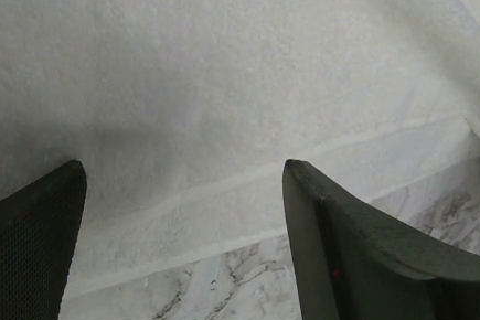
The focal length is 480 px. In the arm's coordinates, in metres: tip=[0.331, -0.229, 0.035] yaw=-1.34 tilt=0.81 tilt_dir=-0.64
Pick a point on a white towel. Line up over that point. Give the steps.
White towel: pixel (177, 11)
Where the gripper would land: (153, 151)
Offset right in the image ≈ 0.010 m
Offset up in the image ≈ 0.045 m
Image right, in the arm's axes = (cos(yaw), sin(yaw)) = (cos(-1.34), sin(-1.34)) = (0.229, -0.973)
Image up, in the arm's axes = (-sin(yaw), cos(yaw)) = (0.973, 0.229)
Move = offset right × image right + offset up × image up = 0.010 × (0.229, -0.973) + 0.045 × (0.973, 0.229) = (0.046, 0.001) m
Goal = tip + move = (0.331, -0.229) + (0.046, 0.001) = (0.377, -0.228) m
Length of the move = √(0.046² + 0.001²) = 0.046 m
Lined up already (within 0.02 m)? 0.046 ≥ 0.02, so no
